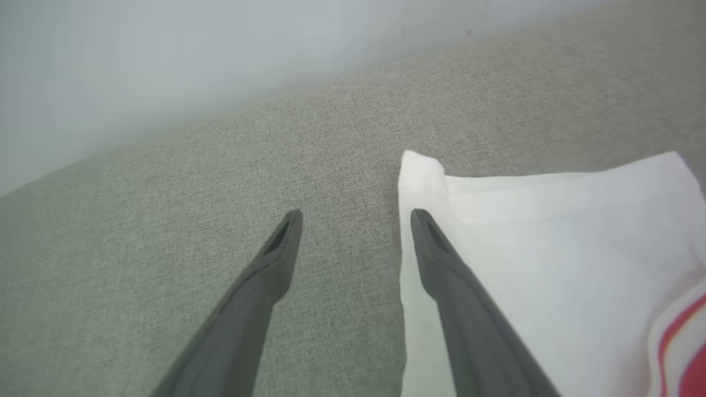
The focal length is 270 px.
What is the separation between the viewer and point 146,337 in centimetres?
12.5

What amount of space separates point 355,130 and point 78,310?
0.600 ft

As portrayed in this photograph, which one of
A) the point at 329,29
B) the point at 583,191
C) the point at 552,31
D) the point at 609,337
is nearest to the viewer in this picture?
the point at 609,337

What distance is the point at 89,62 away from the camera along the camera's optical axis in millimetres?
250

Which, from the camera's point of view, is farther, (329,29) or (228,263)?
(329,29)

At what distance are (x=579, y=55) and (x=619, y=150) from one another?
83mm

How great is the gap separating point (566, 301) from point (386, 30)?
12.80 inches

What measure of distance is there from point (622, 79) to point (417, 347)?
0.672 feet

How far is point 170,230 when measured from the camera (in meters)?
0.149

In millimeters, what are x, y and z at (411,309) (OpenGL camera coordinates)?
(25, -43, -115)

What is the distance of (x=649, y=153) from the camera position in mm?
134

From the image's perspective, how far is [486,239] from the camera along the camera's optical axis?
0.125 meters

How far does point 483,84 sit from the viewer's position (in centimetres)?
17.0

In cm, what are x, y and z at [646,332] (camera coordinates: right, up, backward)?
(11.7, -4.9, -9.9)

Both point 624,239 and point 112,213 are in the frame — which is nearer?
point 624,239

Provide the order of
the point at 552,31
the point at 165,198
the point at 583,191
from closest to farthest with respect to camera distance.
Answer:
the point at 583,191, the point at 165,198, the point at 552,31

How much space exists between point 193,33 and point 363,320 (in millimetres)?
309

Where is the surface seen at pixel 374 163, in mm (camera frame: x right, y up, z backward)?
(12, 26, -150)

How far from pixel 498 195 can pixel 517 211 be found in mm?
12

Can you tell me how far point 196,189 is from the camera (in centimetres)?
15.9

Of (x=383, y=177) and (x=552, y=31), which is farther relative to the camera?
(x=552, y=31)

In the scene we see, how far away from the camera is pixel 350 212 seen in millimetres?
139

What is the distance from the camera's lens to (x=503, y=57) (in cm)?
18.0
